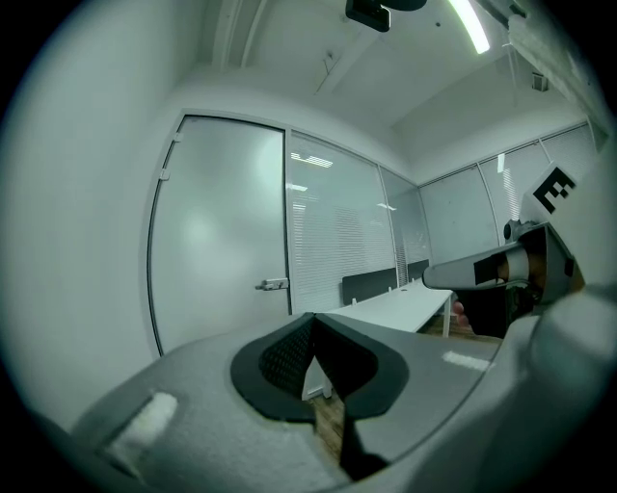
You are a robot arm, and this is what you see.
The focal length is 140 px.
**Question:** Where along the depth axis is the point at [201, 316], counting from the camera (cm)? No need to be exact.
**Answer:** 64

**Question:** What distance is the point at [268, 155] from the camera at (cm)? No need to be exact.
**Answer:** 98

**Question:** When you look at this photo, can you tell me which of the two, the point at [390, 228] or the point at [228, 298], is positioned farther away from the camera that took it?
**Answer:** point at [390, 228]

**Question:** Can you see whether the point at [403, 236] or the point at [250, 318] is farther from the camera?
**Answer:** point at [403, 236]

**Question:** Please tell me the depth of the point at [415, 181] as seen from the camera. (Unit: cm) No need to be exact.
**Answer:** 229

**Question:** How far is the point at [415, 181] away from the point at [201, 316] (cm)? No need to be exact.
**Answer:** 347

